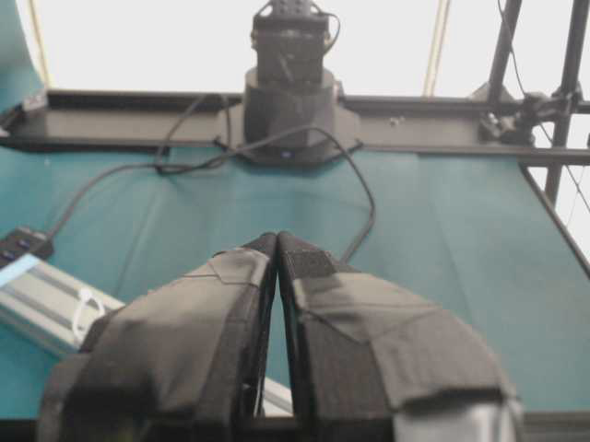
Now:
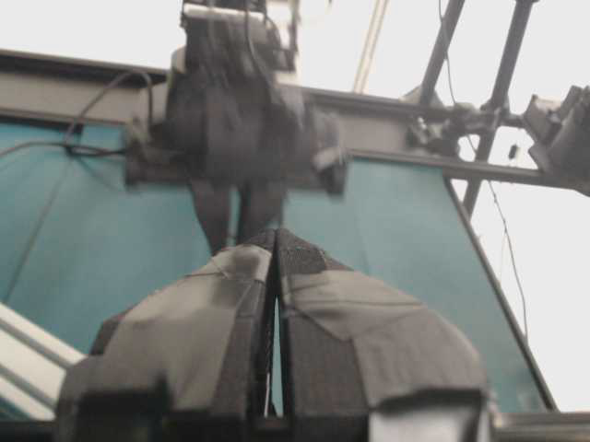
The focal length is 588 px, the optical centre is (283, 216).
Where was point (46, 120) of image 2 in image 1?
[136, 146]
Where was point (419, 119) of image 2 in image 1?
[490, 114]
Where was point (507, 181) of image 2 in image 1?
[588, 164]
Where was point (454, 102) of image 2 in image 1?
[524, 93]
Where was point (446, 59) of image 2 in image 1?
[511, 52]
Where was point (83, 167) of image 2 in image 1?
[172, 183]
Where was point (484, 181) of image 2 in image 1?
[564, 167]
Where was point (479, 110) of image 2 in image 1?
[550, 97]
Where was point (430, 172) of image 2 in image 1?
[505, 162]
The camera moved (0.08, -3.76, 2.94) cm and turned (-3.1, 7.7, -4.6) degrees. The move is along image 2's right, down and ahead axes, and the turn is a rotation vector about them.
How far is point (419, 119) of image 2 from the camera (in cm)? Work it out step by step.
Match in image 1: (490, 114)
Lens distortion: small
Corrected for the turn = (490, 114) rotated by (3.1, -7.7, 4.6) degrees = (415, 99)
Parallax in y = 99 - 119 = -20 px
Pixels from centre = 99 - 216 = -117 px
Depth = (focal length * move down - pixels from centre * move ahead) / parallax = (588 * (-3.76) - (-117) * 2.94) / (-20) = (-2210.88 - (-343.98)) / (-20) = -1866.9 / (-20) = 93.3 cm
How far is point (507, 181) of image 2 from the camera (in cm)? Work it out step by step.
Match in image 1: (588, 164)
Lens distortion: small
Corrected for the turn = (588, 164) rotated by (3.1, -7.7, 4.6) degrees = (499, 156)
Parallax in y = 156 - 181 = -25 px
Pixels from centre = 156 - 216 = -60 px
Depth = (focal length * move down - pixels from centre * move ahead) / parallax = (588 * (-3.76) - (-60) * 2.94) / (-25) = (-2210.88 - (-176.4)) / (-25) = -2034.48 / (-25) = 81.4 cm
